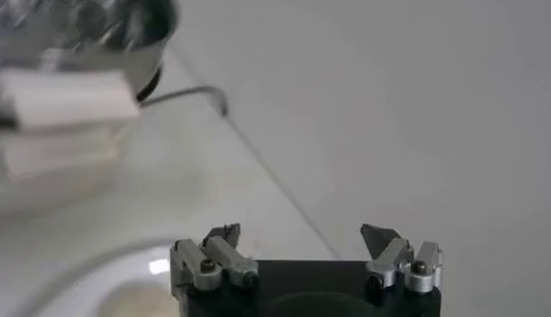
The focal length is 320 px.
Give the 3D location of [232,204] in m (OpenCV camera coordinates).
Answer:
(-0.063, 0.068, 0.478)

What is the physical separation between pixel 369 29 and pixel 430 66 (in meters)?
0.103

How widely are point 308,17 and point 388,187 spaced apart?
29.2 centimetres

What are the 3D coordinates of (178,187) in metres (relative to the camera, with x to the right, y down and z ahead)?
(-0.134, 0.039, 0.449)

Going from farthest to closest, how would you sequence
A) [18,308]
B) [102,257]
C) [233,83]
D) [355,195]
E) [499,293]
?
[233,83], [355,195], [499,293], [102,257], [18,308]

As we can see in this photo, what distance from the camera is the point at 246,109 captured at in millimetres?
634

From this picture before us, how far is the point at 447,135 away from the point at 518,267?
176mm

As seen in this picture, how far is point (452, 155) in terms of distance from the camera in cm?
39.6

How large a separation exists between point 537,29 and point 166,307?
0.480 metres

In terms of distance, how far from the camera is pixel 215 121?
56.7 cm

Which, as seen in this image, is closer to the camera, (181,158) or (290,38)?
(181,158)

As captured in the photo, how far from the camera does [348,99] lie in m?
0.486

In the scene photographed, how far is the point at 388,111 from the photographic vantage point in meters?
0.441

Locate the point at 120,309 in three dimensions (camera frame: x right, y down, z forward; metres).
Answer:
(-0.152, 0.147, 0.318)

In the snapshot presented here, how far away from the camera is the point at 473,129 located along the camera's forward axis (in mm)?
378

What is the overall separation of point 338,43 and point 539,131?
280mm

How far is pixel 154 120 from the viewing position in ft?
1.642

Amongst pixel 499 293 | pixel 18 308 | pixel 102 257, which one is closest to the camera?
pixel 18 308

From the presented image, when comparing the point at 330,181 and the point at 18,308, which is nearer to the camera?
the point at 18,308

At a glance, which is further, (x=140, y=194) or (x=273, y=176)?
(x=273, y=176)

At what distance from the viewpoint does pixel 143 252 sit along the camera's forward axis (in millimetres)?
356

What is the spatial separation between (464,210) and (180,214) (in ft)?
1.197

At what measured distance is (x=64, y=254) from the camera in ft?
1.090
